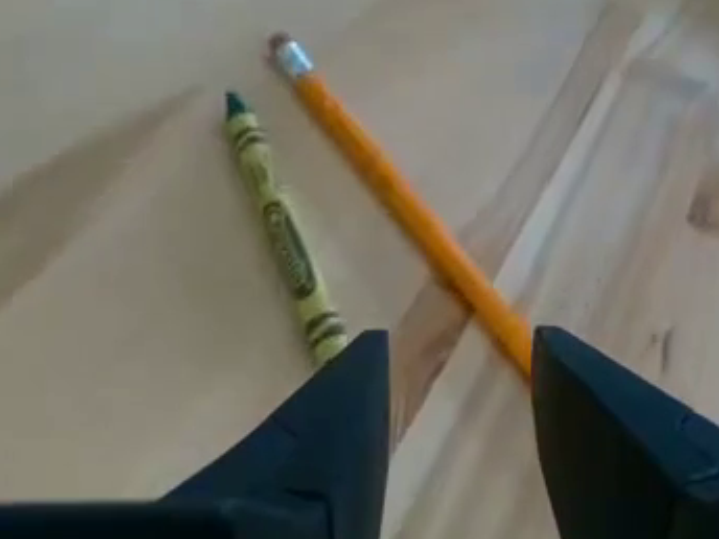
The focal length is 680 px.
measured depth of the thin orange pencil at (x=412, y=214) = 0.190 m
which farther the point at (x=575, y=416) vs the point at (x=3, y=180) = the point at (x=3, y=180)
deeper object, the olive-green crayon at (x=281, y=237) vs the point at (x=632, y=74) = the point at (x=632, y=74)
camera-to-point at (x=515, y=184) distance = 0.206 m
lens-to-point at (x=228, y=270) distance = 0.173 m
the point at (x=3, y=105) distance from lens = 0.186 m
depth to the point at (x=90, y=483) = 0.142 m
